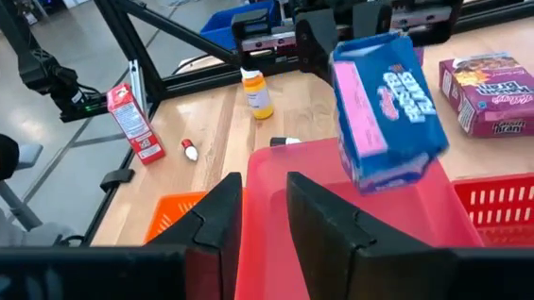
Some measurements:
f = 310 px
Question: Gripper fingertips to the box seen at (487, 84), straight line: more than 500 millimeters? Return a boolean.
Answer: false

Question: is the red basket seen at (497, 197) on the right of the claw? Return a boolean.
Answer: true

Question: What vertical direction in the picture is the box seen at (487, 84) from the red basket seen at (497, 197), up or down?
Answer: up

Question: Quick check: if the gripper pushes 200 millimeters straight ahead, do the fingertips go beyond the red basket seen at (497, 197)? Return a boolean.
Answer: true

